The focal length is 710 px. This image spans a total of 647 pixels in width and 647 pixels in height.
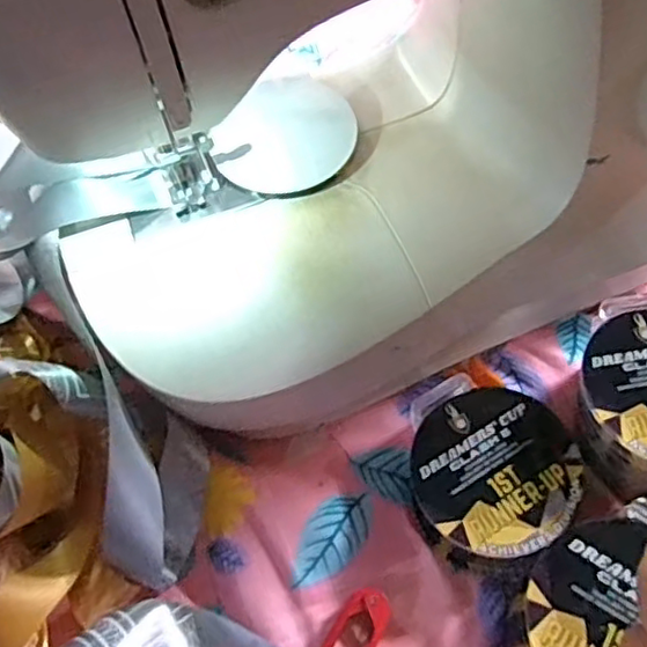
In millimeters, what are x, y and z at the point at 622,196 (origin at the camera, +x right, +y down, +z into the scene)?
(138, -60, 318)

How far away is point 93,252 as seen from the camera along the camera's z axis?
0.331m

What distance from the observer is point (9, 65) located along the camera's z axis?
0.759 ft

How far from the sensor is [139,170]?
352 mm

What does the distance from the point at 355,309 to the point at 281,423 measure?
0.075 meters

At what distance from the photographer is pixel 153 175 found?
1.147 ft

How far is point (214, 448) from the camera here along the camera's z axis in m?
0.348

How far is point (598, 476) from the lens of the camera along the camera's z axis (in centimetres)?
33.7

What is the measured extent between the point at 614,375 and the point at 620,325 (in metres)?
0.027

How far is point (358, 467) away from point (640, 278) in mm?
190

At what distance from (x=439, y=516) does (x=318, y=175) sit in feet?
0.547

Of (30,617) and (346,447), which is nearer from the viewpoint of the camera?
(30,617)

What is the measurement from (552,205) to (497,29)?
83 millimetres

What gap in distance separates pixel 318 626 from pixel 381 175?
20.4cm

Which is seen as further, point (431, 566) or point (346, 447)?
point (346, 447)

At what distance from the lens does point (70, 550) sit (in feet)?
1.039

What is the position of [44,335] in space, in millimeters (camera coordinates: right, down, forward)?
(-139, 3, 364)

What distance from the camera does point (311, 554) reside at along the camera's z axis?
329 millimetres

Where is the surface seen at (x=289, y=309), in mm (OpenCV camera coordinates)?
(-14, -8, 315)

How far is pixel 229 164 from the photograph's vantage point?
34.7 cm
